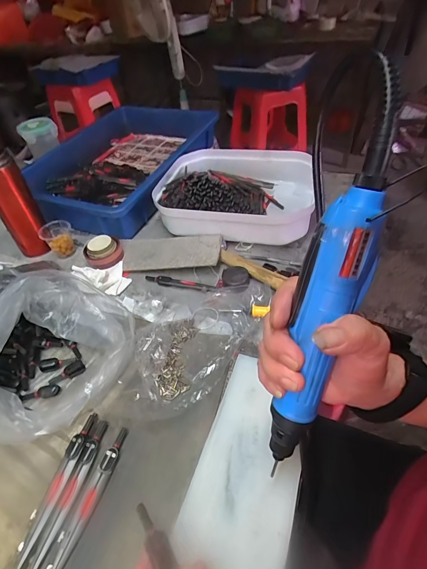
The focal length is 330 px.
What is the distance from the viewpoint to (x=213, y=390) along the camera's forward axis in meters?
0.373

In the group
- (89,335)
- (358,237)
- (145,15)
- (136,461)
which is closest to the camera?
(358,237)

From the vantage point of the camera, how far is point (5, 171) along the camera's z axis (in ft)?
1.639

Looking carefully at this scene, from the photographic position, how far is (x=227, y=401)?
36.3cm

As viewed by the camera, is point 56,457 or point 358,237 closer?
point 358,237

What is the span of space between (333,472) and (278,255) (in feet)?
0.999

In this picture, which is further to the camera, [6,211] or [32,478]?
[6,211]

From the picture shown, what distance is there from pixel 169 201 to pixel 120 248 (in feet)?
0.393

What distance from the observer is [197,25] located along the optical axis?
2.155 m

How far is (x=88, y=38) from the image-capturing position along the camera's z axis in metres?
2.161

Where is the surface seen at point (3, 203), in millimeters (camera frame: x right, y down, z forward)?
(-331, -128, 523)

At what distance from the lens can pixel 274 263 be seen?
51.4 centimetres

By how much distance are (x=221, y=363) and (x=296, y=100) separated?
1913 millimetres

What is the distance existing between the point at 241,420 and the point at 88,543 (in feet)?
0.561

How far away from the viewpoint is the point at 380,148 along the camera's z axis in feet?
0.609

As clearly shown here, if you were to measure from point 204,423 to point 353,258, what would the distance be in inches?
9.41

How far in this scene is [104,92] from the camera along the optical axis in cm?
198.1

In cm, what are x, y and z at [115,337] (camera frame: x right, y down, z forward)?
(-12.1, 6.5, 40.7)

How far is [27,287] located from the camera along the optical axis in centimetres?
41.4

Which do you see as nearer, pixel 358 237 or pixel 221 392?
pixel 358 237

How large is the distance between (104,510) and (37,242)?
44.6 centimetres

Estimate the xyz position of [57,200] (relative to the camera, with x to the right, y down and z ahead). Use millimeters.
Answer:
(-269, -145, 572)

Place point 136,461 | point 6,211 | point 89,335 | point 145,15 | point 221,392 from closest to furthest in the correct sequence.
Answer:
point 136,461
point 221,392
point 89,335
point 6,211
point 145,15
